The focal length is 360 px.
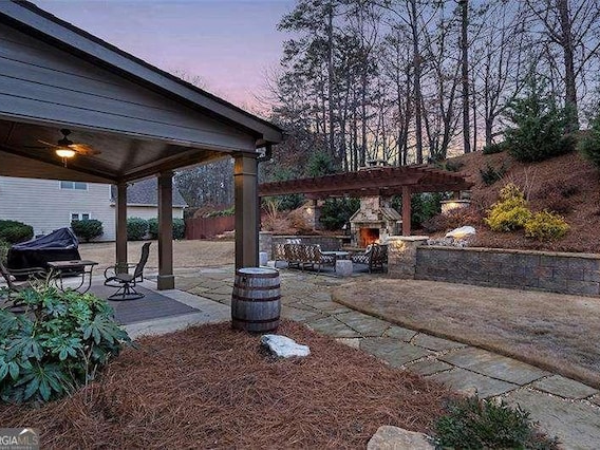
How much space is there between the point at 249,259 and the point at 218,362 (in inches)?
65.6

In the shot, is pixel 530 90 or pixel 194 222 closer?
pixel 530 90

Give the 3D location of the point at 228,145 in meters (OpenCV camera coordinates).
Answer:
(-0.89, -0.99, 4.54)

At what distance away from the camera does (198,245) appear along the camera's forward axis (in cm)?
1789

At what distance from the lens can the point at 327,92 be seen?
62.5ft

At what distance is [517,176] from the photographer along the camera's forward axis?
11780mm

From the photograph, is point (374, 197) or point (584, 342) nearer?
point (584, 342)

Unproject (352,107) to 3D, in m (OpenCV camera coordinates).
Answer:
(2.71, -6.10, 18.69)

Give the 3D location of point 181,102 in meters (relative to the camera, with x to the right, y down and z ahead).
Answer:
(-1.35, -1.39, 4.17)

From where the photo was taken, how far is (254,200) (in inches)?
184

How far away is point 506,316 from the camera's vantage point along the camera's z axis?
4.90 meters

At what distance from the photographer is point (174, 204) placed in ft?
76.0

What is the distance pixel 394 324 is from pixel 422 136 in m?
15.6

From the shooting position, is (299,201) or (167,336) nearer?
(167,336)

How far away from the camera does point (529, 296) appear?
6151 mm

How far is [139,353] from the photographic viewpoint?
11.4ft

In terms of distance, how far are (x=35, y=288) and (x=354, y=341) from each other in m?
3.00

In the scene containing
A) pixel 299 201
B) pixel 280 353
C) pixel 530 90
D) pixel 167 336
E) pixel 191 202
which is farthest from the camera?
pixel 191 202

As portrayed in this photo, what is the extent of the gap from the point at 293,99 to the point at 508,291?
613 inches

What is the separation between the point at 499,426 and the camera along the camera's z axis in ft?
6.85

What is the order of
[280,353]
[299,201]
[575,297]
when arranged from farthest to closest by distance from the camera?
1. [299,201]
2. [575,297]
3. [280,353]

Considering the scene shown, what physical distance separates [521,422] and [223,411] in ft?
6.15

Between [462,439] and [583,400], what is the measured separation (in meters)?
1.35
